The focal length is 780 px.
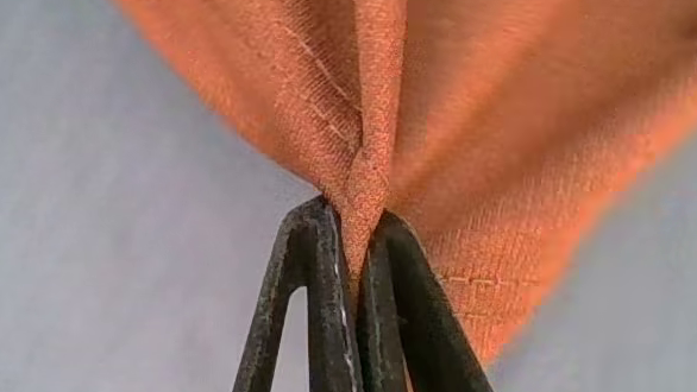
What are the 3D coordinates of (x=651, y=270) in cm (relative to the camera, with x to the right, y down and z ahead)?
(8.5, 2.2, 22.6)

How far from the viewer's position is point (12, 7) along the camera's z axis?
0.564 ft

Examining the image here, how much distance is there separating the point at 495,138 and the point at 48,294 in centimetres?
11.7

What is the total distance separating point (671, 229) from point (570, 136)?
0.056m

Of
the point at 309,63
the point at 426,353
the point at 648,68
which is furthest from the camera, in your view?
the point at 648,68

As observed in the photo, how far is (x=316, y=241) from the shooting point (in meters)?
0.112

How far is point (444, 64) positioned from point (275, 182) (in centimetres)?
5.1

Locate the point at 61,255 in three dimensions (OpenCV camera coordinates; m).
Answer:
(-0.073, 0.015, 0.189)

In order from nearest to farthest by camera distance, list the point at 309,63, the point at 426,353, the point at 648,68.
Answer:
the point at 426,353 → the point at 309,63 → the point at 648,68

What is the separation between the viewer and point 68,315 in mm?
194

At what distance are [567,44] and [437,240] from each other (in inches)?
2.15

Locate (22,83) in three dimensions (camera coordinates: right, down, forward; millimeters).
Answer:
(-76, -26, 176)

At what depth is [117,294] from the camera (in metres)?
0.195

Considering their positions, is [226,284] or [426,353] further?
[226,284]

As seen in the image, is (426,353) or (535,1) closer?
(426,353)

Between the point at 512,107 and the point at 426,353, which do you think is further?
the point at 512,107

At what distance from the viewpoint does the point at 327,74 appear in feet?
0.464

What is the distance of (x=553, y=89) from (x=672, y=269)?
0.244 ft

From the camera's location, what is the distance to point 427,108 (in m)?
0.174

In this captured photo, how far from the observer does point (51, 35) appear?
0.175 m

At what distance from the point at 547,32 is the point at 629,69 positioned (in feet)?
0.080

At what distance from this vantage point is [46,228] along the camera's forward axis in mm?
186

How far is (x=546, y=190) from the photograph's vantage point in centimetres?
18.9
